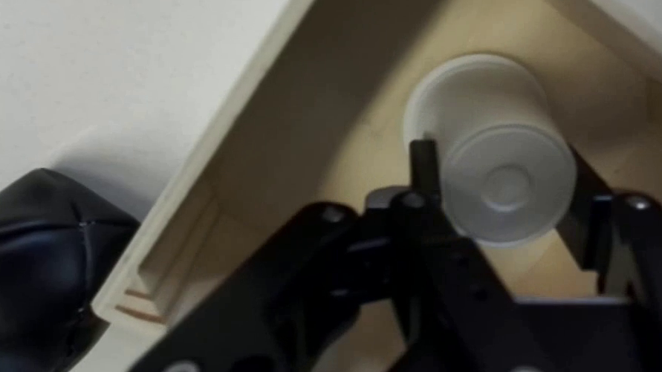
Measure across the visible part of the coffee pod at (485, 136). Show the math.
Real size ≈ 6.4 cm
Edge pixels: (443, 64), (543, 234)
Apparent size = sqrt((543 - 443)^2 + (234 - 64)^2) = 197 px
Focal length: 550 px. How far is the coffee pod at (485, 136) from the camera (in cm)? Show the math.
Depth = focal length * real size / apparent size = 550 * 6.4 / 197 = 17.9 cm
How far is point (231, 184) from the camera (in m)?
0.192
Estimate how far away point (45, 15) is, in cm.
16.9
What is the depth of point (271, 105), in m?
0.183
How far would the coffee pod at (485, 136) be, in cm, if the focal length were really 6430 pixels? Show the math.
Depth = focal length * real size / apparent size = 6430 * 6.4 / 197 = 208.9 cm
